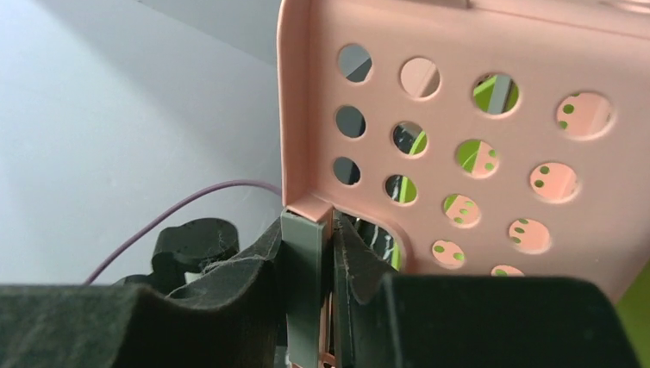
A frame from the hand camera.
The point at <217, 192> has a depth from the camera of 86.2 cm.
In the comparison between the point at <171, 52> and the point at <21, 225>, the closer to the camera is the point at <21, 225>.
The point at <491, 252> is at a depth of 11.1 cm.
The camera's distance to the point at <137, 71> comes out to 83.6 cm.
